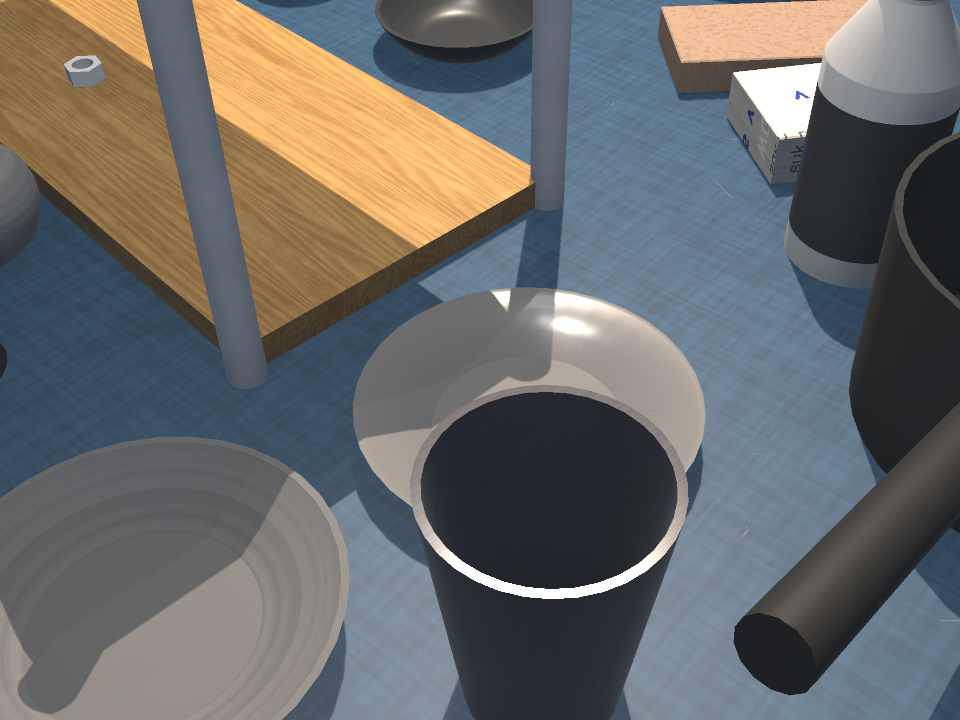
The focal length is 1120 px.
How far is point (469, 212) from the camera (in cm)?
56.0
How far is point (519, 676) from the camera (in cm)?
32.5
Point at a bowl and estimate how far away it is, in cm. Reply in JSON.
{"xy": [457, 27], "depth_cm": 73.0}
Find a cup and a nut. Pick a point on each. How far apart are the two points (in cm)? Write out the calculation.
Cup: at (546, 527), depth ≈ 37.6 cm
Nut: at (84, 71), depth ≈ 65.1 cm
Difference in the image plane ≈ 33.9 cm
Depth difference = 65.1 − 37.6 = 27.5 cm
Total distance = √(difference in the image plane² + depth difference²) = √(33.9² + 27.5²) = 43.7 cm
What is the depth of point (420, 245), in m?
0.541
